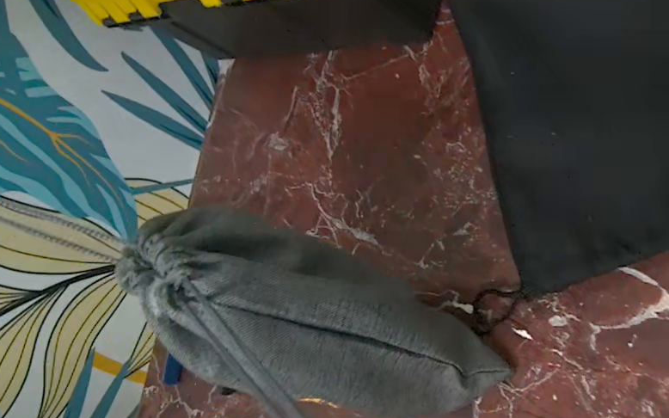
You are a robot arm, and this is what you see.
Say how far the spot at (x=113, y=122) is from the spot at (x=642, y=398). In centimetres, please.
Approximately 64.4 centimeters.
Estimate how far from the lens the spot at (x=82, y=328) is. In centimetres, please.
Approximately 74.9 centimeters.
If I'm looking through this camera, how far away is the spot at (x=639, y=141)? In centimetres, please.
Approximately 34.2 centimeters.
Is it the spot at (x=499, y=395) or the spot at (x=143, y=64) that's closer to the camera?
The spot at (x=499, y=395).
